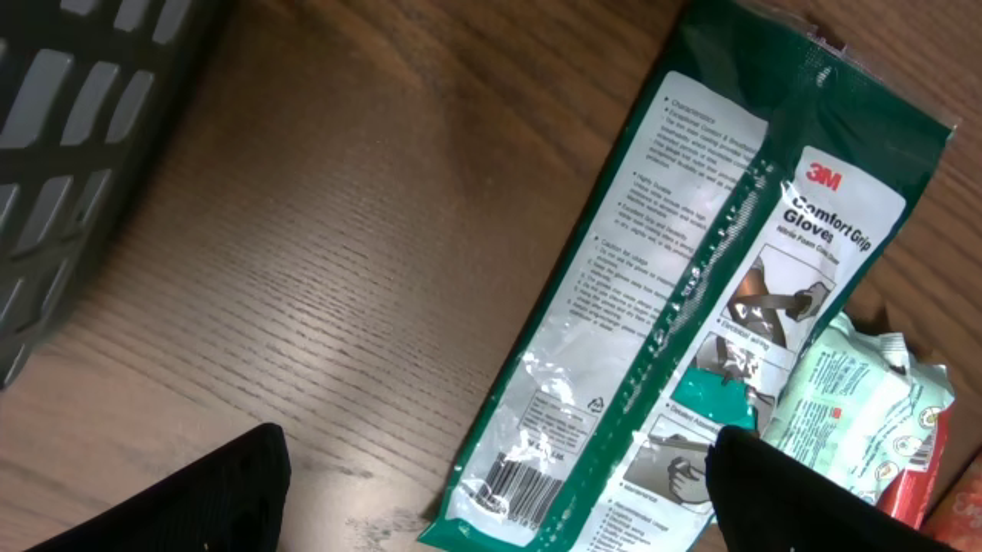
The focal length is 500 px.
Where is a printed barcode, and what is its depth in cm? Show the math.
Location: (519, 491)
Edges: (485, 477), (547, 506)
Size in pixels = sqrt((547 - 485)^2 + (506 - 477)^2) = 68 px
Actual size: about 3.5 cm
Depth = focal length * actual size / size in pixels = 500 * 3.5 / 68 = 25.7 cm
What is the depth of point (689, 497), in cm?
25.1
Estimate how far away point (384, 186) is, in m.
0.225
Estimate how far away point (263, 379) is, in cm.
24.0
